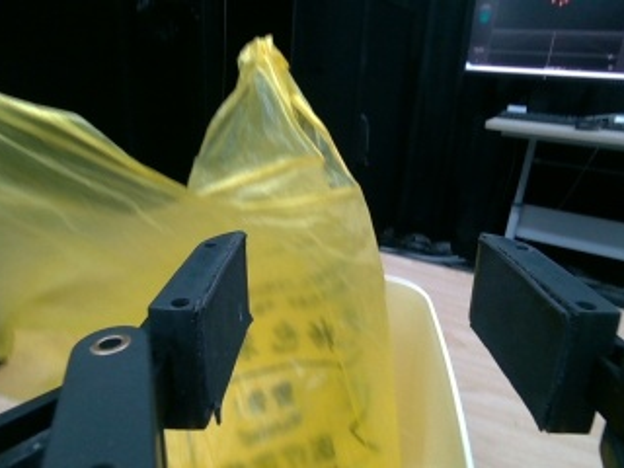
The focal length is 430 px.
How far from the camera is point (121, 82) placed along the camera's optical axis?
129.1cm

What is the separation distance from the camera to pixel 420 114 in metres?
2.079

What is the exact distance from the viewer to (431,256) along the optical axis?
210.1 cm

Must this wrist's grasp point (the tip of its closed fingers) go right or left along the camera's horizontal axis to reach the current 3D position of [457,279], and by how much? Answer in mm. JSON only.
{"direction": "right", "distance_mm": 182}

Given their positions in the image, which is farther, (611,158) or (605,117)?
(611,158)

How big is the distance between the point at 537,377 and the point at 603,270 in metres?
2.212

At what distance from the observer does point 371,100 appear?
1657 millimetres

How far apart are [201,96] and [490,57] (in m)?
1.111

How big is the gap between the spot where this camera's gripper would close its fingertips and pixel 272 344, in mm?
96

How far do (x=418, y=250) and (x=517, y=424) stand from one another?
1874 mm

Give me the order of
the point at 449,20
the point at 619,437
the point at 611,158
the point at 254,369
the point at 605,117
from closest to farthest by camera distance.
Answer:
1. the point at 619,437
2. the point at 254,369
3. the point at 605,117
4. the point at 611,158
5. the point at 449,20

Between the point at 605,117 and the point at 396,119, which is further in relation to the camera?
the point at 396,119

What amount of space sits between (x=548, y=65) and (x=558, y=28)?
0.125m

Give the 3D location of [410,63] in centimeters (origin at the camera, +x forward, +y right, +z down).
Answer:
(197.6, 46.5, -80.3)

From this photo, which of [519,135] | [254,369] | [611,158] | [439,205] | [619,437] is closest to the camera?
[619,437]

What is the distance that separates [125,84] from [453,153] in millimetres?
1453

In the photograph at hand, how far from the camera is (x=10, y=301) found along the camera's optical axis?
0.090 meters

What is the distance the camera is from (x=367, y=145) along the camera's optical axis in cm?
162.6

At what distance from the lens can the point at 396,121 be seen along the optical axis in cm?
200.7

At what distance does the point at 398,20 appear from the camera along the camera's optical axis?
1.747 meters

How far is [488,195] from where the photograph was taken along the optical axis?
1926 mm

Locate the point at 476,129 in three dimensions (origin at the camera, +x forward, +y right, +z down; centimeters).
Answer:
(190.4, 75.1, -47.5)

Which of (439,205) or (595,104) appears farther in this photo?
(439,205)

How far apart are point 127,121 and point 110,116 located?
2.49 inches

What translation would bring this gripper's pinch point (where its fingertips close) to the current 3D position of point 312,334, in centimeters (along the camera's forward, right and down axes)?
(8.2, -1.1, 3.9)

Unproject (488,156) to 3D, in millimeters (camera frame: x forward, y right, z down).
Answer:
(1892, 799, -349)

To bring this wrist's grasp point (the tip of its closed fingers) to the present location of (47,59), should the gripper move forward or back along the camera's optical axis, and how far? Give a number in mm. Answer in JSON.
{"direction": "forward", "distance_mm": 991}
